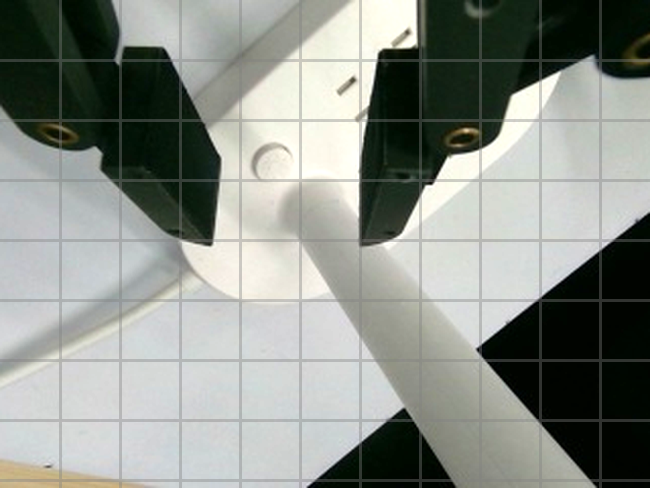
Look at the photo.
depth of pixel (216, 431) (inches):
11
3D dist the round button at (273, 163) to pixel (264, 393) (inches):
7
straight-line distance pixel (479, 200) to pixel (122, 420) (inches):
9
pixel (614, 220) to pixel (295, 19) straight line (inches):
12
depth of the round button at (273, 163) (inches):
6
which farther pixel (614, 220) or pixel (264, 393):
pixel (614, 220)
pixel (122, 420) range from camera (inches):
10
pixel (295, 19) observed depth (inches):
6
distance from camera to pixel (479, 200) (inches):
10
